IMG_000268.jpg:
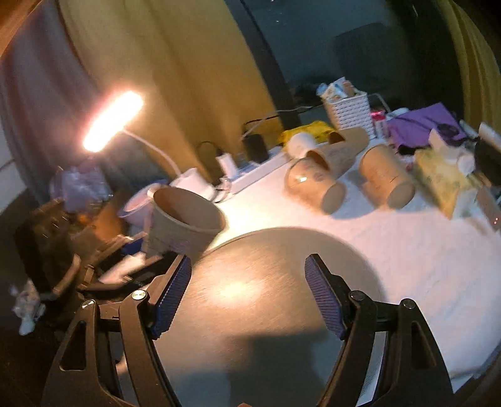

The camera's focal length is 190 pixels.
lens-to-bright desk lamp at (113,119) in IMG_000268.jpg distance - 27.4 cm.
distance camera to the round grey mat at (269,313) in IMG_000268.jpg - 19.8 cm.
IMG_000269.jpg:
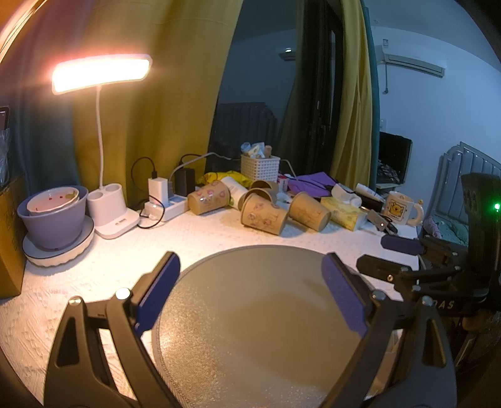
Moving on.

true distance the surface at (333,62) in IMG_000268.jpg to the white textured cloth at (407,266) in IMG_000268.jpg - 68.0 cm.
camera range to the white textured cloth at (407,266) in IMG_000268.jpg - 15.7 cm.
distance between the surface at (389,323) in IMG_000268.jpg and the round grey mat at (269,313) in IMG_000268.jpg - 16.4 cm.
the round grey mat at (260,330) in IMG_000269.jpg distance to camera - 18.1 cm.
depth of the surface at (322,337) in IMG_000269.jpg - 17.1 cm.
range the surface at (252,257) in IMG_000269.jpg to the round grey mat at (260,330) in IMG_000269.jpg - 14.0 cm.
